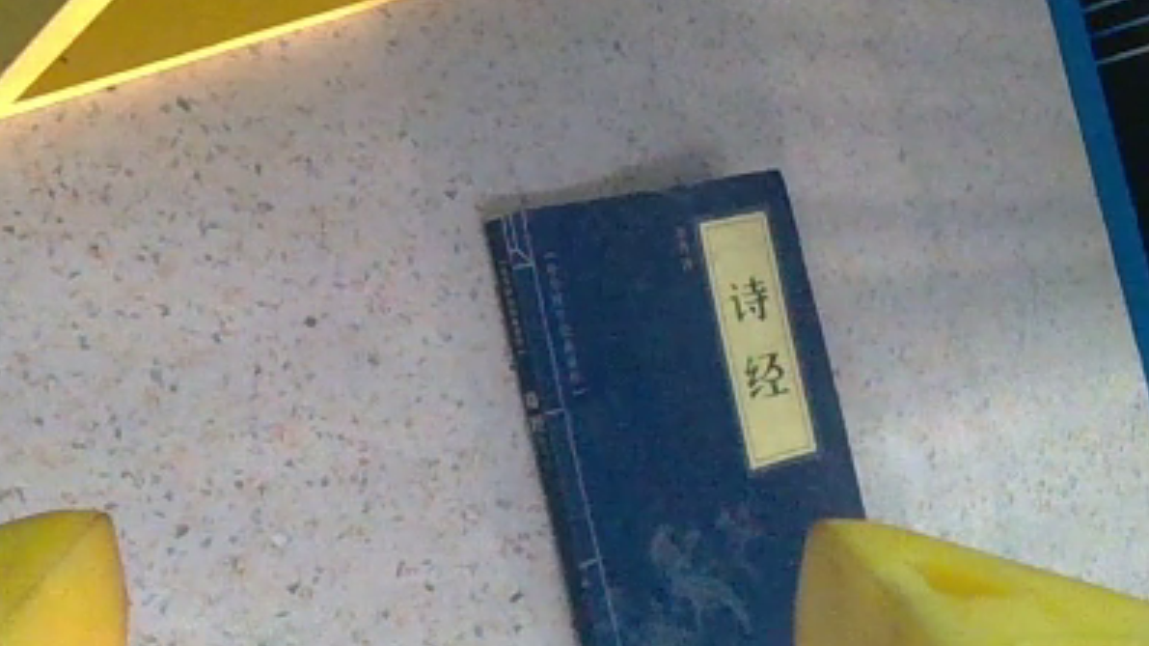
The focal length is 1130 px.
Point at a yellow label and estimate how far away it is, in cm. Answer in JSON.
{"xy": [742, 259], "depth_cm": 42.3}
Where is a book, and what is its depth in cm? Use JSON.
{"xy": [664, 331], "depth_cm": 40.2}
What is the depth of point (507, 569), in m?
0.356
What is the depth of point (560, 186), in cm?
41.2
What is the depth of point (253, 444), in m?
0.317
